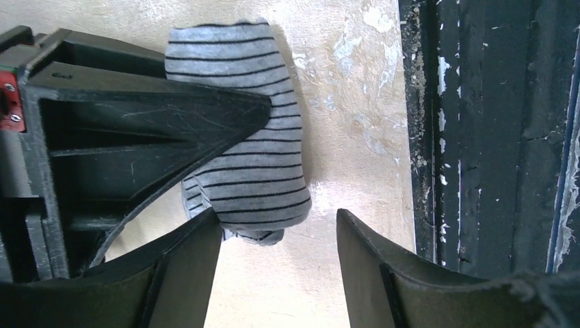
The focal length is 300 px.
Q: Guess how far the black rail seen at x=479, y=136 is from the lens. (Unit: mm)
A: 154
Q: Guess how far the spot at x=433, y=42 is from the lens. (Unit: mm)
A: 142
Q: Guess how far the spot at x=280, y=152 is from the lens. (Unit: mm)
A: 139
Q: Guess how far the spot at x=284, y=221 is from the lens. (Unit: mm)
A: 143
